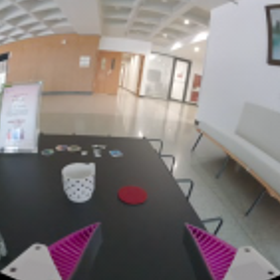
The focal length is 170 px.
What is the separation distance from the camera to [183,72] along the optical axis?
284.93 inches

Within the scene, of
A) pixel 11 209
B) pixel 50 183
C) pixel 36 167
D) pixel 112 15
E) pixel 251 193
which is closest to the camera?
pixel 11 209

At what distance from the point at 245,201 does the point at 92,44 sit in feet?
25.614

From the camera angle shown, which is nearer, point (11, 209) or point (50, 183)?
point (11, 209)

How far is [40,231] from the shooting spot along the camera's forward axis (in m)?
0.308

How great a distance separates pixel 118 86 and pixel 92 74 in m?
1.295

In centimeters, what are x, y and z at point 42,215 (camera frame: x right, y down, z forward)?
(-24.9, 18.2, 35.7)

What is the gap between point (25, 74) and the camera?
243.65 inches

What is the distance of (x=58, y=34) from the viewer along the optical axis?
6036 mm

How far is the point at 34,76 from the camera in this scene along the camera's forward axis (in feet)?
20.881

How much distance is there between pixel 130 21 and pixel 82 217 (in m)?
6.137

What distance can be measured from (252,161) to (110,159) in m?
1.013

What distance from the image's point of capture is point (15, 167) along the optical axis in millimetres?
533

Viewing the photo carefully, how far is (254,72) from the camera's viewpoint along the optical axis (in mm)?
1932

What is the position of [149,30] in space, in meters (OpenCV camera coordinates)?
(0.354, -4.260, 5.727)

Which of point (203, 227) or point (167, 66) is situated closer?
point (203, 227)

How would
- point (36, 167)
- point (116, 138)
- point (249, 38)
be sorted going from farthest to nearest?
point (249, 38) → point (116, 138) → point (36, 167)

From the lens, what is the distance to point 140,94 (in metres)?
7.143

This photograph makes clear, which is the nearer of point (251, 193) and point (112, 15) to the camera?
point (251, 193)

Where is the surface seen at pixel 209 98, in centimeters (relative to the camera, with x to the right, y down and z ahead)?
(140.3, -88.3, 328.8)

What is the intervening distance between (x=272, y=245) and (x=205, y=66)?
362.8cm

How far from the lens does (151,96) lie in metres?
7.336

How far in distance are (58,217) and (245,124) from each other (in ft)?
7.310
